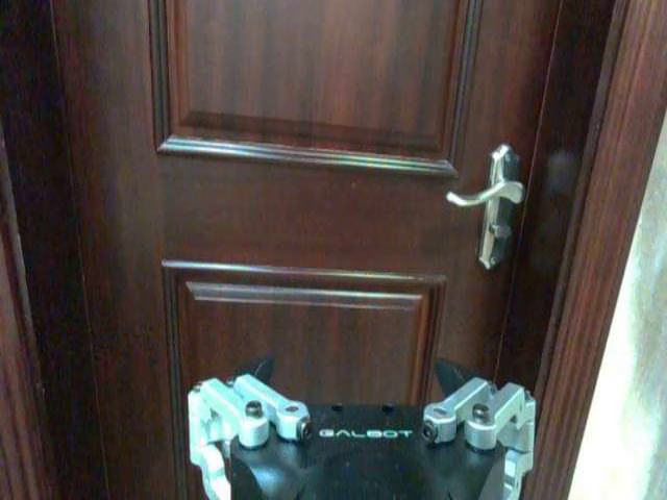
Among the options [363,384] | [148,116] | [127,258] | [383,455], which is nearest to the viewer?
[383,455]

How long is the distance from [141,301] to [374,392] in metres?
0.40

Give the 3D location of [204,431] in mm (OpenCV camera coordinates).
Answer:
(-60, 61, 153)

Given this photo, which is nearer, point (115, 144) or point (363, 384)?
point (115, 144)

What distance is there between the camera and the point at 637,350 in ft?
1.65

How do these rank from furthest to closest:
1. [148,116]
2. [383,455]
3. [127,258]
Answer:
1. [127,258]
2. [148,116]
3. [383,455]

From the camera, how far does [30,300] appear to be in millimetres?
418

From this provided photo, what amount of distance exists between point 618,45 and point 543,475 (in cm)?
45.2

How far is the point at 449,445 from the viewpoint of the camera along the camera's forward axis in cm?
12.5

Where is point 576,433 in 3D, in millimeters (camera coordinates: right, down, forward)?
(349, 198, 491)

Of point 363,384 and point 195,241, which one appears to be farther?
point 363,384

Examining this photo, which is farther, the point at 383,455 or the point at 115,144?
the point at 115,144

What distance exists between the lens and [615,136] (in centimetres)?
41.6

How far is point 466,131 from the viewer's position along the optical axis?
0.51m

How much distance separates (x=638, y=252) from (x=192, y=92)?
2.106ft

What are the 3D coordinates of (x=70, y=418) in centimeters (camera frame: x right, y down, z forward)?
(-39.5, 18.3, 49.8)

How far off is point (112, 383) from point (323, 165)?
43.8 cm

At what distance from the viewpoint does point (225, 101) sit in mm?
476

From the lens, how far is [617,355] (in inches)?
19.79

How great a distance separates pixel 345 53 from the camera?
47.5cm

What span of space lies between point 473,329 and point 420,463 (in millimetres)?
514

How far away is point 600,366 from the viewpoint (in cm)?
46.9

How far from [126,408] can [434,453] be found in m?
0.61
